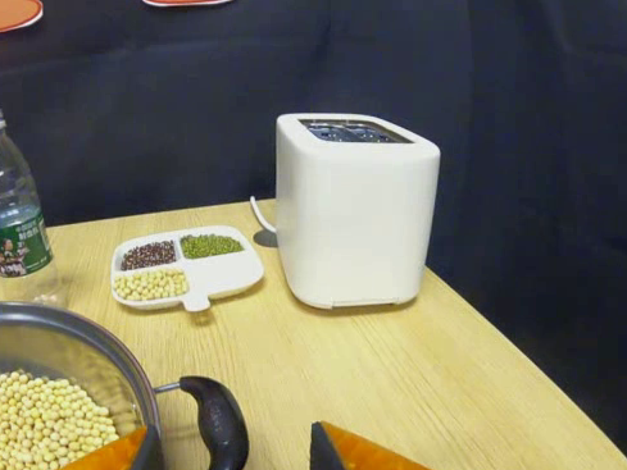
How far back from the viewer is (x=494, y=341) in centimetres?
33.5

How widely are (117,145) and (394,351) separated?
1.842 ft

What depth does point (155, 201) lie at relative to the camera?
0.688m

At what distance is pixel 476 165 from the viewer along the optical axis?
78.6cm

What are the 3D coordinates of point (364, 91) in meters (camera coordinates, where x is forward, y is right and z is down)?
(0.733, 0.107, -0.306)

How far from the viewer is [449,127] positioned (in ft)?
2.532

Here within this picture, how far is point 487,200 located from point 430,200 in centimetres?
51.6

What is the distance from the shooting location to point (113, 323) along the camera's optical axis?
33.8 centimetres

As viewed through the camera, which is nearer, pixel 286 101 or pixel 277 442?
pixel 277 442

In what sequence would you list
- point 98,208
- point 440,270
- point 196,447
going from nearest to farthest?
point 196,447 < point 98,208 < point 440,270

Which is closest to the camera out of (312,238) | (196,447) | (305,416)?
(196,447)

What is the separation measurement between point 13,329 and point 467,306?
1.300 feet

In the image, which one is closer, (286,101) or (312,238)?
(312,238)

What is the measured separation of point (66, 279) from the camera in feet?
1.315

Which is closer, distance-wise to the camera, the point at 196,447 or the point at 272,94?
the point at 196,447

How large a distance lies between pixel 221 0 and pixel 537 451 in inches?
30.31

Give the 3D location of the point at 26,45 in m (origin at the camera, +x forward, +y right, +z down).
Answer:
(0.463, -0.429, -0.357)

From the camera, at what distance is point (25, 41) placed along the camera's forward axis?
459 millimetres

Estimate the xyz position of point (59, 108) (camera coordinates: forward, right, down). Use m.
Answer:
(0.539, -0.395, -0.243)

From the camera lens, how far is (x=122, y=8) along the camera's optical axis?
0.508m

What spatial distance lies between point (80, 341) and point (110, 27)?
0.573m

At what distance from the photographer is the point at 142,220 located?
0.558 metres
